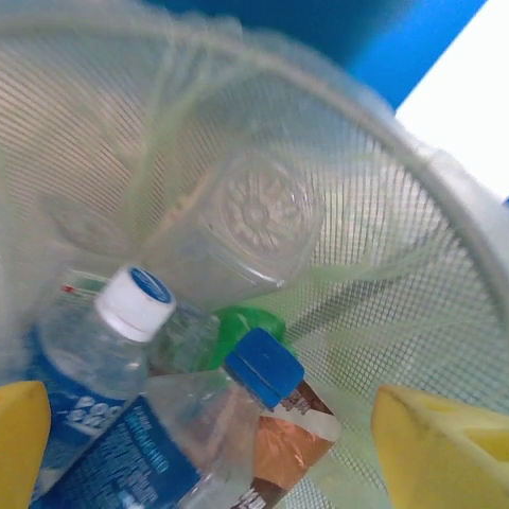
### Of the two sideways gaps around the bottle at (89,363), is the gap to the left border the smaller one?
yes

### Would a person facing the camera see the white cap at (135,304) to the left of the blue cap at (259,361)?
no

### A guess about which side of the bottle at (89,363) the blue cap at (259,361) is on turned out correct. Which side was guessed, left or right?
right

